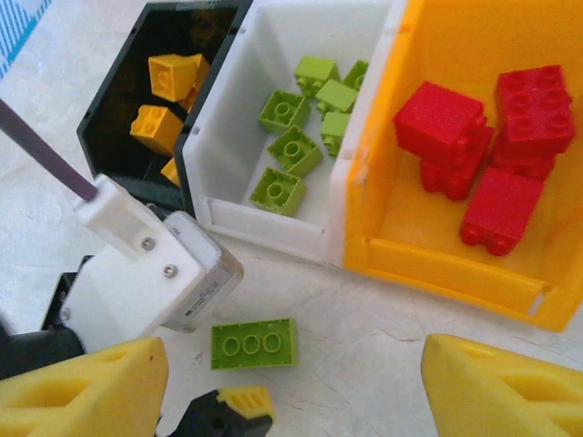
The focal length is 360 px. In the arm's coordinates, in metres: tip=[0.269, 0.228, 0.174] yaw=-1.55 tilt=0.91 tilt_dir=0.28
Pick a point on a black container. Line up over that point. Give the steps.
Black container: at (185, 29)
Spot straight below the gripper: (372, 365)
Error right in the image ≈ -0.132 m
Error up in the image ≈ 0.289 m
Image right, in the arm's axes = (cos(yaw), sin(yaw)) = (cos(-1.55), sin(-1.55)) = (0.021, -1.000)
Image up, in the arm's axes = (-sin(yaw), cos(yaw)) = (1.000, 0.021)
Move = error right × image right + error up × image up = -0.132 × (0.021, -1.000) + 0.289 × (1.000, 0.021) = (0.286, 0.138) m
New position = tip + move = (0.269, 0.228) + (0.286, 0.138) = (0.555, 0.366) m
Length of the move = √(0.286² + 0.138²) = 0.318 m
Already lined up (within 0.02 m)? 0.318 ≥ 0.02, so no
